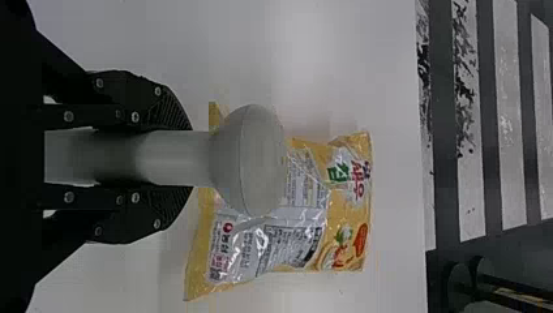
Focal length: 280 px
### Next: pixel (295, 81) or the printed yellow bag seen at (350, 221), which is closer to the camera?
the printed yellow bag seen at (350, 221)

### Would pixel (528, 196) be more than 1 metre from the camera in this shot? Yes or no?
yes

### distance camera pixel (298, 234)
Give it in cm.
27.8 centimetres

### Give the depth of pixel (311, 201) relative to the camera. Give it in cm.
28.3 centimetres

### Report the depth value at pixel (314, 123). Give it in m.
0.402 metres

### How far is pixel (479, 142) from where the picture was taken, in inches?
89.9 inches

